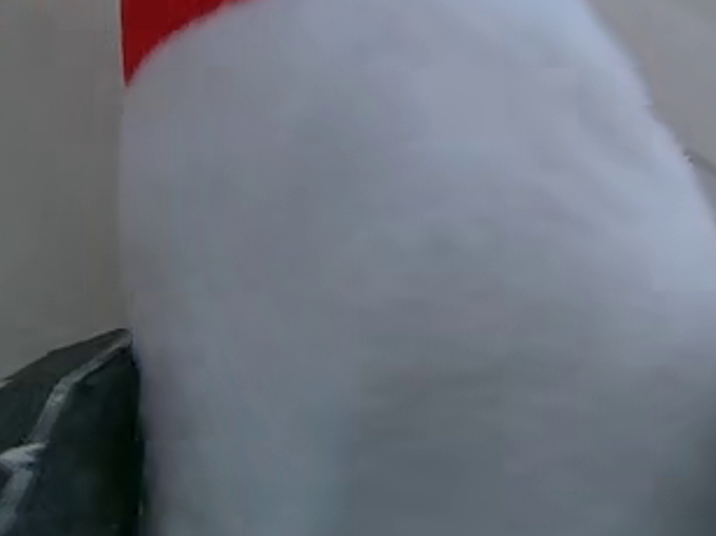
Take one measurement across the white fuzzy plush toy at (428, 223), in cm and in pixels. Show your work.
Real size: about 5.6 cm
Edges: (124, 267), (697, 186)
Apparent size = sqrt((697 - 124)^2 + (267 - 186)^2) = 579 px
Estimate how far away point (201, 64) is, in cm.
8.8
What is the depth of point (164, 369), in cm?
8.4
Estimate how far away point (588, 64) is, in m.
0.09
